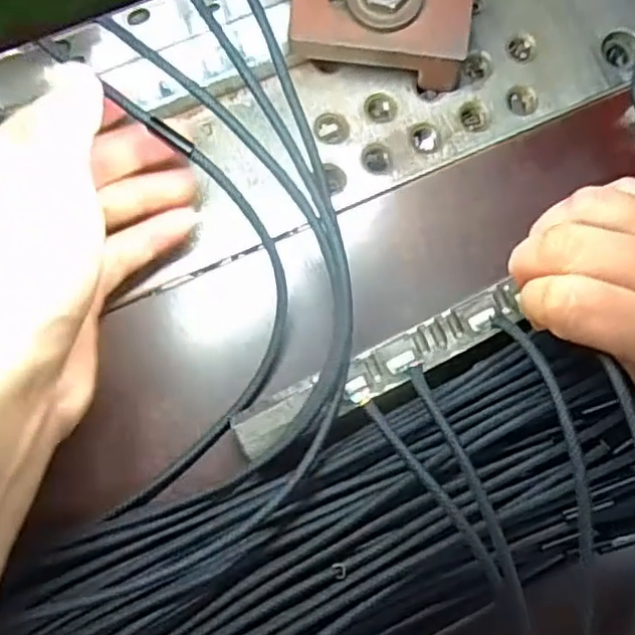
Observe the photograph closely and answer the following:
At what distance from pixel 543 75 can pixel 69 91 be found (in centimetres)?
21.1

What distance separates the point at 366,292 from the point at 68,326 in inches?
7.64

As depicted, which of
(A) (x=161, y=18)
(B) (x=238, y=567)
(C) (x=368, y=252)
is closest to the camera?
(B) (x=238, y=567)

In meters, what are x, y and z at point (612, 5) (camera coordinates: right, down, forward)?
(0.139, -0.147, 0.314)

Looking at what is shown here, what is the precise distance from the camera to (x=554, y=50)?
0.309 metres

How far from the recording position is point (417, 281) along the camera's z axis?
356mm

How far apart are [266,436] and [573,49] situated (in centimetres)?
22.6

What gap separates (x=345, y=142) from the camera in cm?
29.7

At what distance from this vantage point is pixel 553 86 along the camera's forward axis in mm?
307

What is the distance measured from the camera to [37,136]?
0.203m

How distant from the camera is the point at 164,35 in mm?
289

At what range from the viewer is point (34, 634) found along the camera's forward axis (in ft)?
0.803

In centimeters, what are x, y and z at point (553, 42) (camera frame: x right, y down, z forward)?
(11.0, -12.8, 31.0)

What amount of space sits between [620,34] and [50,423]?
30.0 cm

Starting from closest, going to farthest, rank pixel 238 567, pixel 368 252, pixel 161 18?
pixel 238 567, pixel 161 18, pixel 368 252

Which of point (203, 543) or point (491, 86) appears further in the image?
point (491, 86)

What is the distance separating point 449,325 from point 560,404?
64mm

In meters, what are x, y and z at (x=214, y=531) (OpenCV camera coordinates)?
(-0.039, 0.082, 0.255)

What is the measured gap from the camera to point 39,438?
193 millimetres

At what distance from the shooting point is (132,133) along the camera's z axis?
0.260m

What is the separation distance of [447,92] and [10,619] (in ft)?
0.914

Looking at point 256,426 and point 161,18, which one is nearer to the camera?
point 256,426

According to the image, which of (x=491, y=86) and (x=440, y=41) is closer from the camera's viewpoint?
(x=440, y=41)
